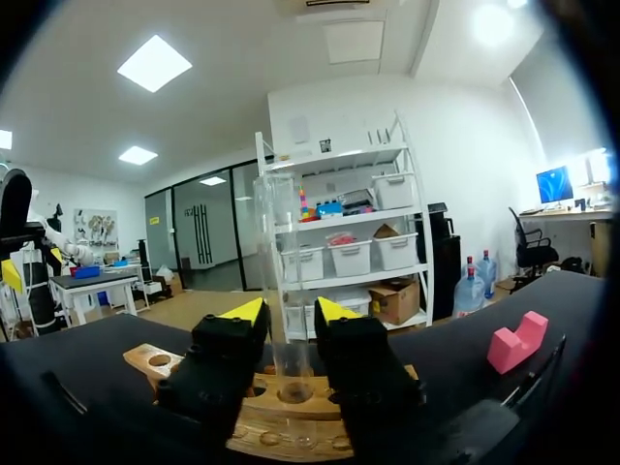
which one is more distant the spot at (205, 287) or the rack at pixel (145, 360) The farther one is the spot at (205, 287).
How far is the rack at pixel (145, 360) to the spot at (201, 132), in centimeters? Straight line: 334.9 centimeters.
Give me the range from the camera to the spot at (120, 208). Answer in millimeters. Looks like 3484 millimeters.
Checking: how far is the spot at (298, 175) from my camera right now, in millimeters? 1877 millimeters, roughly.
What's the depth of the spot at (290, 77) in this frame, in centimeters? The depth is 181.3 centimeters.
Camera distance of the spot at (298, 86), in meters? Looks like 1.912 meters.
